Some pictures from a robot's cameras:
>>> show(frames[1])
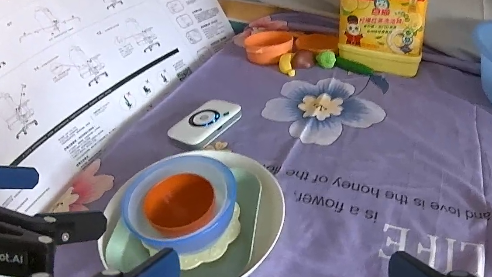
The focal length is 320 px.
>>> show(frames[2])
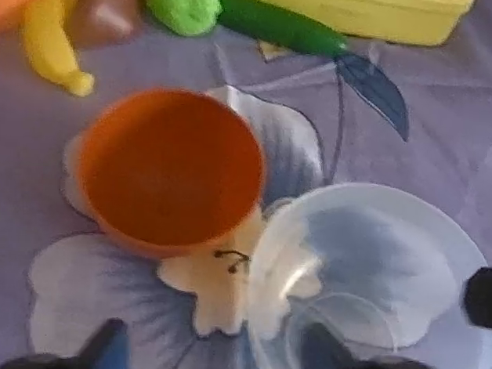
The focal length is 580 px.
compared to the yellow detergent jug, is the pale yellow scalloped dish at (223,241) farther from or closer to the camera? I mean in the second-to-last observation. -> closer
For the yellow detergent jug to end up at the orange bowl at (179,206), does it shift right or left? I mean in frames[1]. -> left
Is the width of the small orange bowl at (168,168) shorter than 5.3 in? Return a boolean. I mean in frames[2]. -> true
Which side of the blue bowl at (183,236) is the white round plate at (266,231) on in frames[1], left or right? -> right
